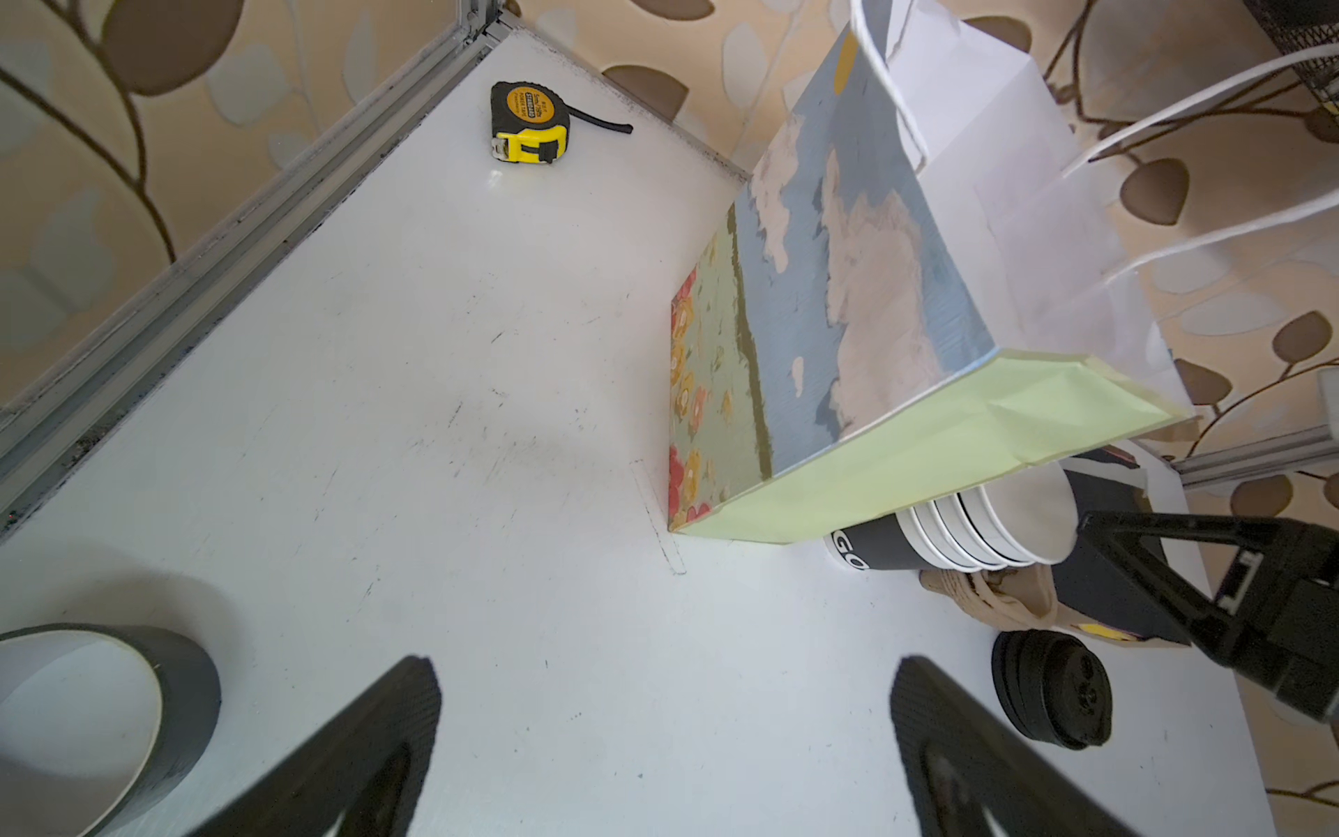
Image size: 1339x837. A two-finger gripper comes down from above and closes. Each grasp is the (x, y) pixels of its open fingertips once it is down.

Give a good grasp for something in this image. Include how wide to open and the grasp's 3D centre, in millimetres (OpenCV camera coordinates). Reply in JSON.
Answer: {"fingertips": [[477, 124], [573, 145]], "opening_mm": 87, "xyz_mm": [-130, -248, 438]}

